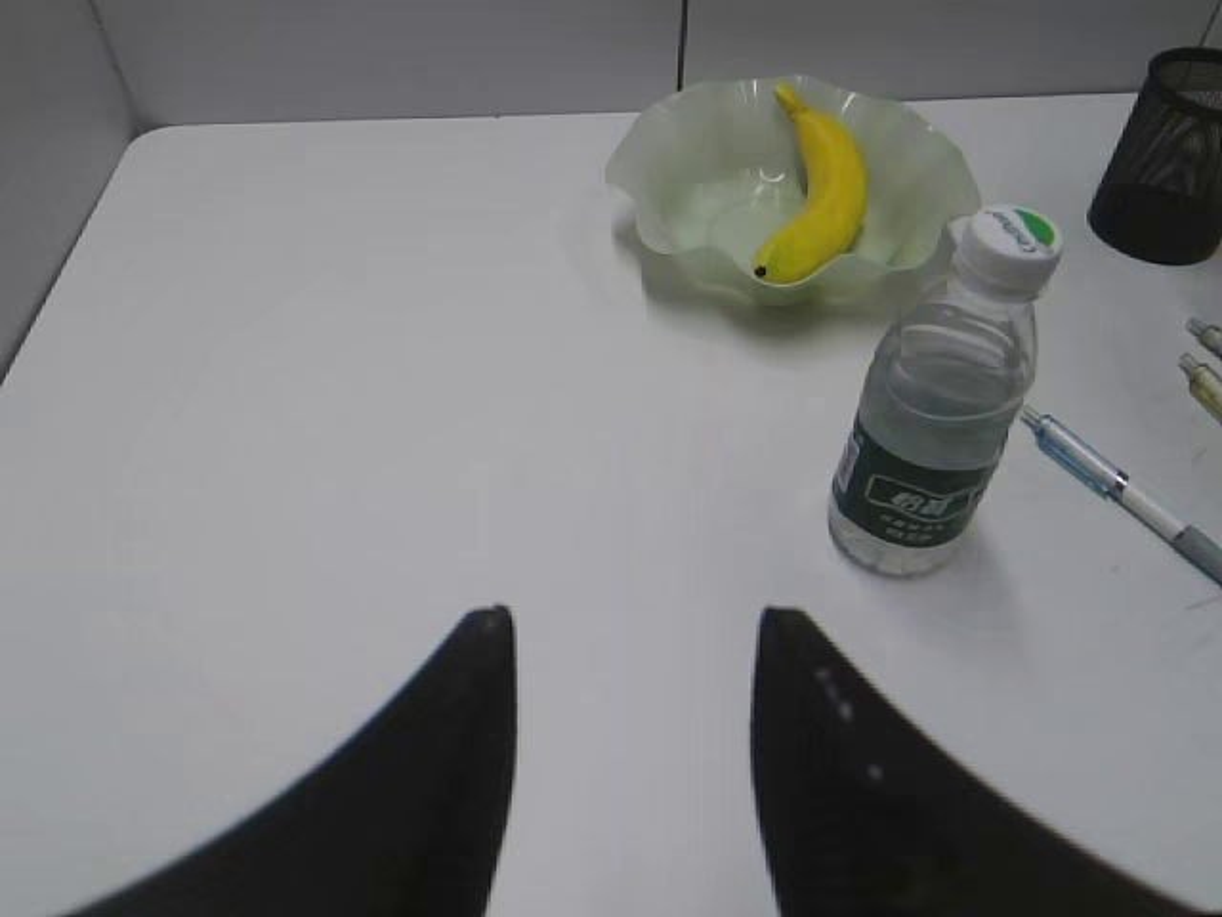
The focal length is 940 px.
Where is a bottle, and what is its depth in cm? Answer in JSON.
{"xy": [951, 371], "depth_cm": 33.7}
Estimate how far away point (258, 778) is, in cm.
35.9
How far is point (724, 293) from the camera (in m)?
0.550
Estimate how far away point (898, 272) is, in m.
0.504
